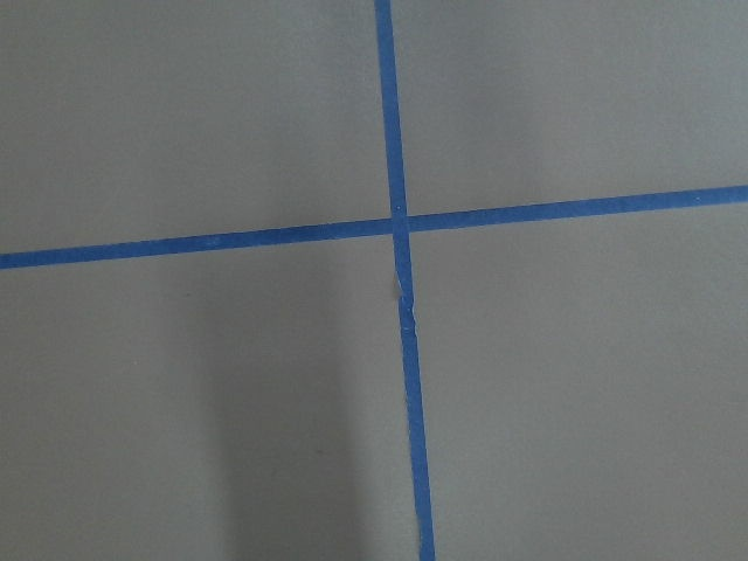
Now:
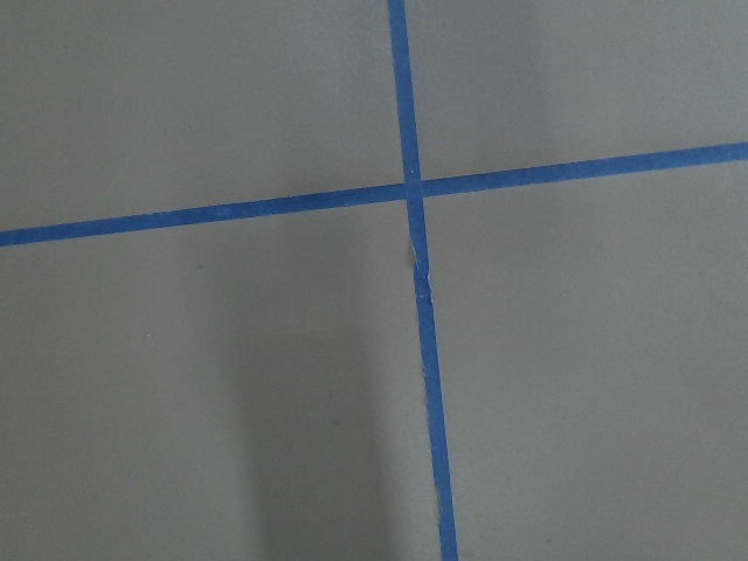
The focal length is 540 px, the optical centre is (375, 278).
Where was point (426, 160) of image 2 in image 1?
[412, 197]
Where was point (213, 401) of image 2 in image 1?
[197, 429]
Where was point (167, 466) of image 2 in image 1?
[149, 494]
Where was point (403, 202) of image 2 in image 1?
[390, 237]
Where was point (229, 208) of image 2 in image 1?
[218, 238]
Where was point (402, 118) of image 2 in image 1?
[390, 156]
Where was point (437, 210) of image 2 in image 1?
[422, 245]
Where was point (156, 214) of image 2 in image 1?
[144, 242]
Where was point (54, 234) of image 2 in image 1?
[40, 259]
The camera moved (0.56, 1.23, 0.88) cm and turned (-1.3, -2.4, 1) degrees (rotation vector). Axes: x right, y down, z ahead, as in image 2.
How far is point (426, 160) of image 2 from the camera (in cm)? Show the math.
In image 1: (412, 197)
Lens distortion: small
With the camera's turn undone = (412, 197) rotated by (1.3, 2.4, -1) degrees = (433, 183)
Parallax in y = 183 − 160 = 23 px
Pixels from centre = 183 − 278 = -95 px
Depth = (focal length × move down − pixels from centre × move ahead) / parallax = (540 × 1.23 − (-95) × 0.88) / 23 = (664.2 − (-83.6)) / 23 = 747.8 / 23 = 32.5 cm
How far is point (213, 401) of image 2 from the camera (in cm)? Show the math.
In image 1: (197, 429)
Lens distortion: small
With the camera's turn undone = (197, 429) rotated by (1.3, 2.4, -1) degrees = (225, 417)
Parallax in y = 417 − 401 = 16 px
Pixels from centre = 417 − 278 = 139 px
Depth = (focal length × move down − pixels from centre × move ahead) / parallax = (540 × 1.23 − 139 × 0.88) / 16 = (664.2 − 122.32) / 16 = 541.88 / 16 = 33.9 cm
